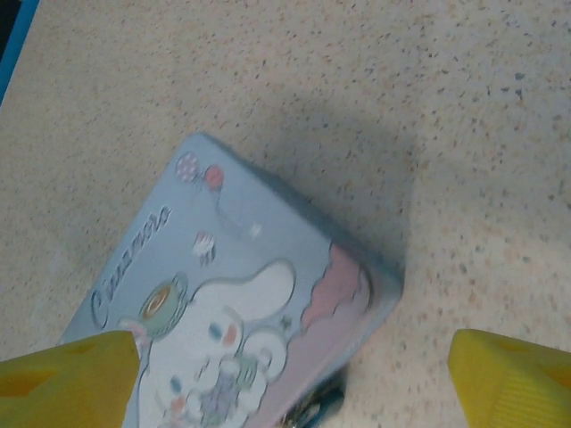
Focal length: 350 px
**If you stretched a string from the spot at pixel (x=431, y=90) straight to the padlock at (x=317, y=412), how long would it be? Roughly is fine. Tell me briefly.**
About 7 inches, straight-line.

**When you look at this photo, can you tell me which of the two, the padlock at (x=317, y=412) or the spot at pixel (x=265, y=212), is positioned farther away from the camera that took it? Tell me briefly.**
Probably the padlock at (x=317, y=412).

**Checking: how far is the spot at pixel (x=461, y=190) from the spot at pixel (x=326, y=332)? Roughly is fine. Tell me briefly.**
Roughly 4 inches in a straight line.

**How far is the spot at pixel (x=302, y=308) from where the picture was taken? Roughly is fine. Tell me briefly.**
Maybe 5 inches.

